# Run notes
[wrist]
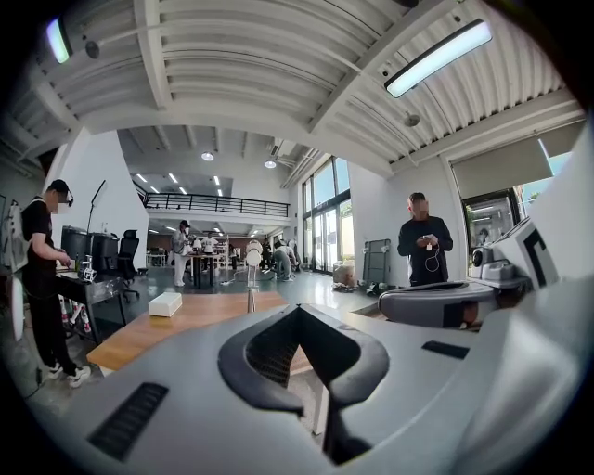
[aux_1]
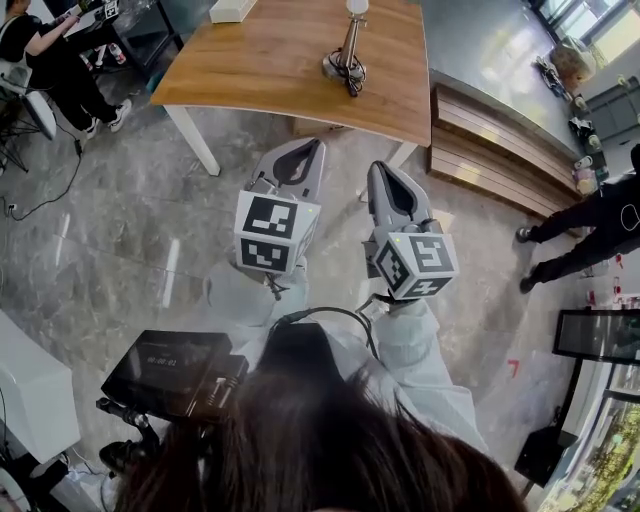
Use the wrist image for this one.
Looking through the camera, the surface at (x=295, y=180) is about 22.9 feet away.
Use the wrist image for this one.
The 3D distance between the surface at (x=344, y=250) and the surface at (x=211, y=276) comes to 12.9 feet.
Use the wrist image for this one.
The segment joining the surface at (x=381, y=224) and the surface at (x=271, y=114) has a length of 9.5 feet.
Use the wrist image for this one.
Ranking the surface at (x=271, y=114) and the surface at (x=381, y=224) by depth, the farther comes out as the surface at (x=381, y=224).
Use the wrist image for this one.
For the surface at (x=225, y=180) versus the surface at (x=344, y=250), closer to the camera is the surface at (x=344, y=250).
